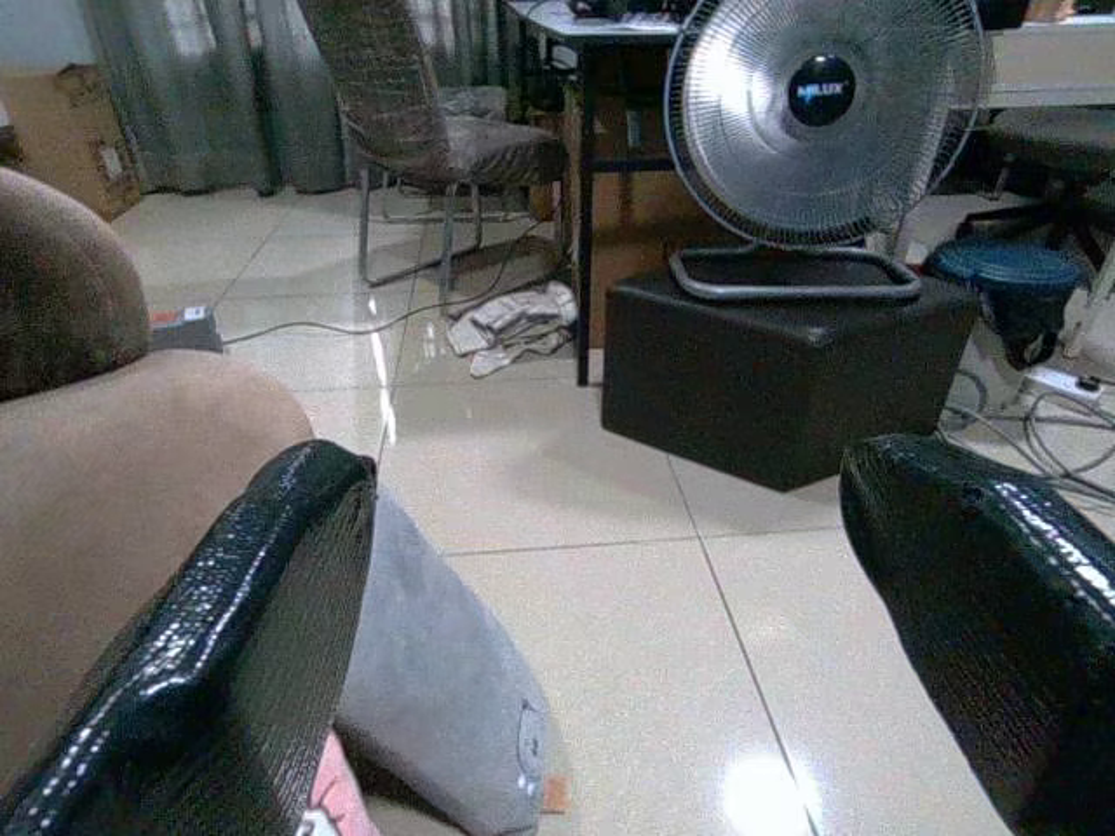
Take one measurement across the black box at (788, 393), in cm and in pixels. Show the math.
Real span: about 30.0 cm
Edges: (786, 488), (790, 304)
Apparent span = sqrt((790 - 786)^2 + (488 - 304)^2) = 184 px
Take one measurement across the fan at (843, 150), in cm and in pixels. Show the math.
Real span: about 41.2 cm
Edges: (671, 150), (959, 150)
Apparent span = 959 - 671 = 288 px
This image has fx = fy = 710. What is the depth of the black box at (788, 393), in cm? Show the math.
Distance = focal length * real span / apparent span = 710 * 30.0 / 184 = 115.8 cm
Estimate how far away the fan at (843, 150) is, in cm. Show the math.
Distance = focal length * real span / apparent span = 710 * 41.2 / 288 = 101.6 cm
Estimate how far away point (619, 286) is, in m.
1.18
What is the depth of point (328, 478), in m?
0.08
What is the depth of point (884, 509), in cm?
9.2
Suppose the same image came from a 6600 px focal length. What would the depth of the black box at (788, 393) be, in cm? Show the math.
Distance = focal length * real span / apparent span = 6600 * 30.0 / 184 = 1076.1 cm
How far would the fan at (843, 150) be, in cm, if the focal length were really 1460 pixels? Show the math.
Distance = focal length * real span / apparent span = 1460 * 41.2 / 288 = 208.9 cm
